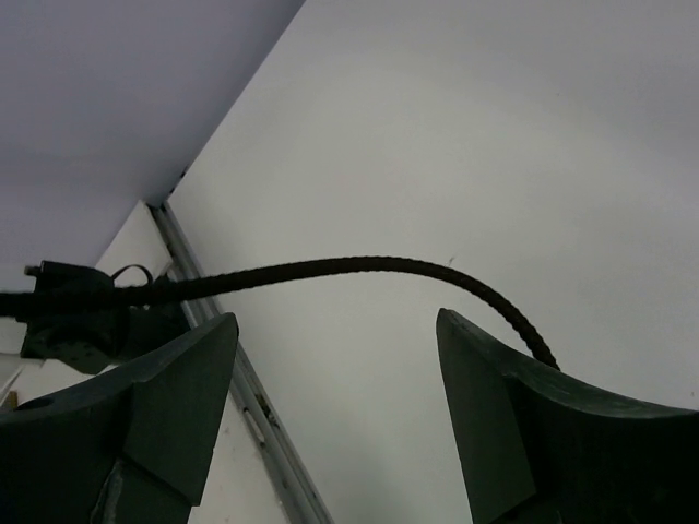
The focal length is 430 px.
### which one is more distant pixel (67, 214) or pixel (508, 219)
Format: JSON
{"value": "pixel (67, 214)"}

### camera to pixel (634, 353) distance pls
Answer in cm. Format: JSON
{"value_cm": 22}

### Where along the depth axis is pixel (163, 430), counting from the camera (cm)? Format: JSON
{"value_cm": 9}

